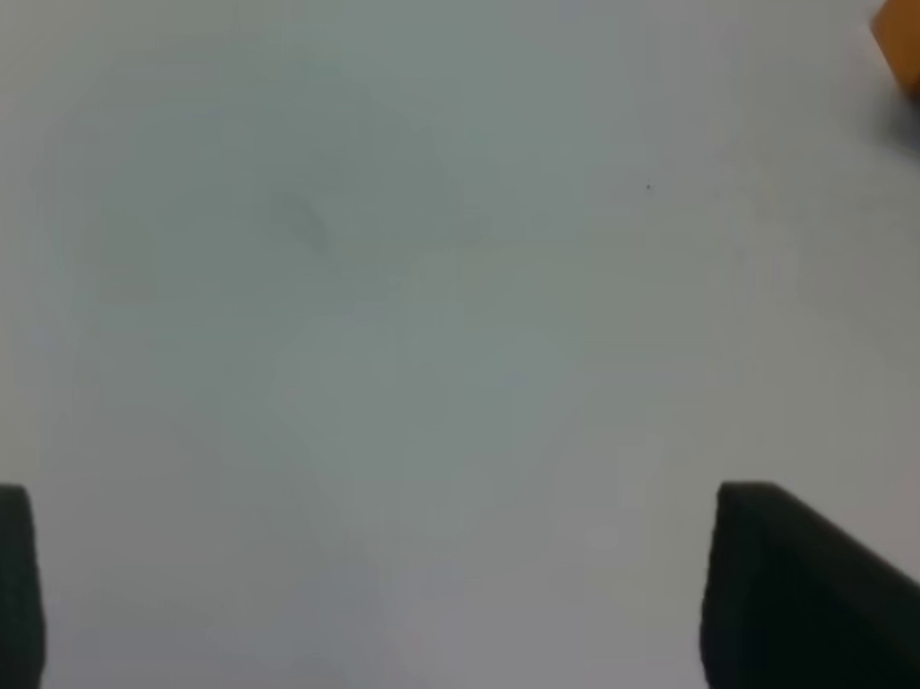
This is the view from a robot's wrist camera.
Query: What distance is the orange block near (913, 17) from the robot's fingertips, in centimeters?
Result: 42.7
